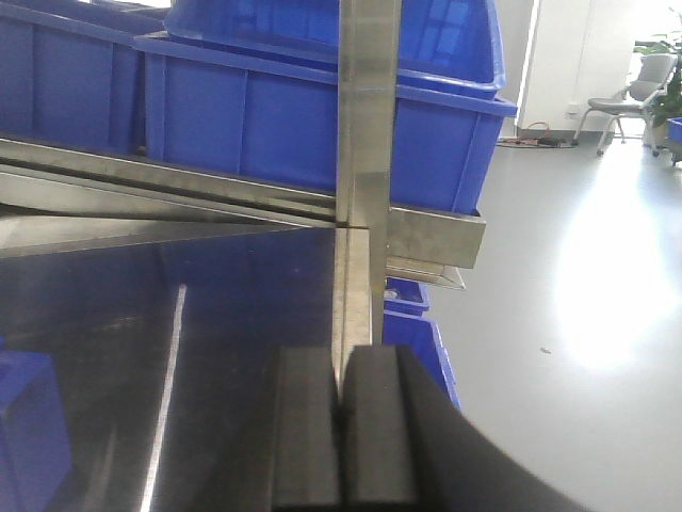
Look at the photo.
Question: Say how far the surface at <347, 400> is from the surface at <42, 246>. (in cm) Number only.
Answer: 55.5

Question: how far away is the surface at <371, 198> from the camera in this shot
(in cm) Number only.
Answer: 63.1

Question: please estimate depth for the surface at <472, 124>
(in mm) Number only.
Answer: 666

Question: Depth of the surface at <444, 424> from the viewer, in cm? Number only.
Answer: 9.0

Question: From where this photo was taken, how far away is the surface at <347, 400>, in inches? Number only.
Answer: 4.0

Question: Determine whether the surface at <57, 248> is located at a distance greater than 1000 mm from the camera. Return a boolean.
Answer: false

